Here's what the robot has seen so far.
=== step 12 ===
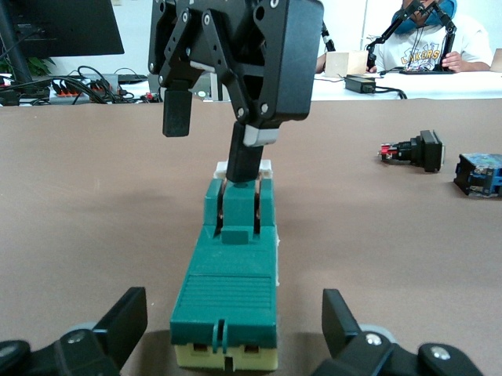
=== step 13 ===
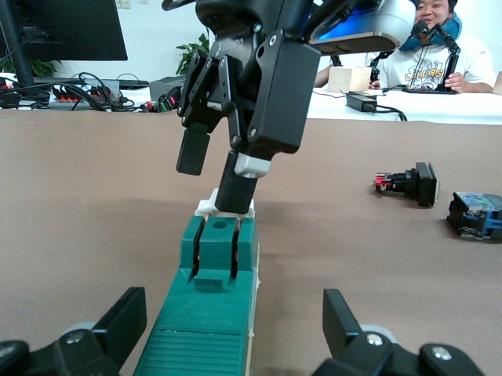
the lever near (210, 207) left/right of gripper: left
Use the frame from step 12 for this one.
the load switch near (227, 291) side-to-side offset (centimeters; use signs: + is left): 0.1
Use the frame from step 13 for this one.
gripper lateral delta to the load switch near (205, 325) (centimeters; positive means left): 1.1
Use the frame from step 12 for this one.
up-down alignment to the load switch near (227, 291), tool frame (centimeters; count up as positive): 2.1
